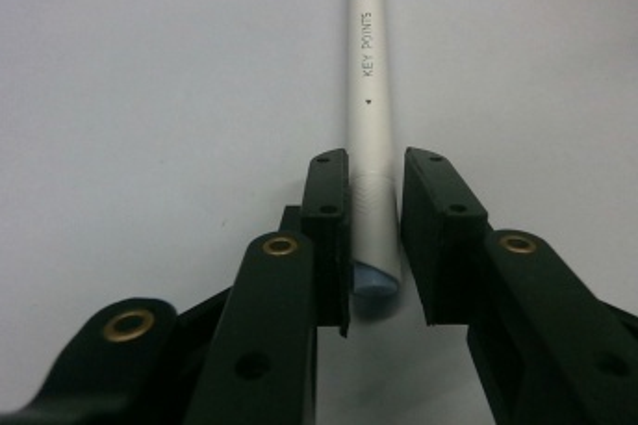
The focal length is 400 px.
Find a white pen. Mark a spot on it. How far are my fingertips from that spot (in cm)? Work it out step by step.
Where the fingertips would meet: at (384, 209), depth ≈ 11.2 cm
White pen: at (371, 153), depth ≈ 10.2 cm
Ahead = object depth - fingertip depth = 10.2 - 11.2 = -1.0 cm
Right of the fingertips ≈ -0.4 cm
Down from the fingertips ≈ -1.4 cm
Total distance = sqrt(ahead^2 + right^2 + down^2) = sqrt((-1.0)^2 + (-0.4)^2 + (-1.4)^2) = 1.8 cm
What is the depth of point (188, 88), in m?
0.133
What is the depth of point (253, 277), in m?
0.065
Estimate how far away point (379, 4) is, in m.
0.138
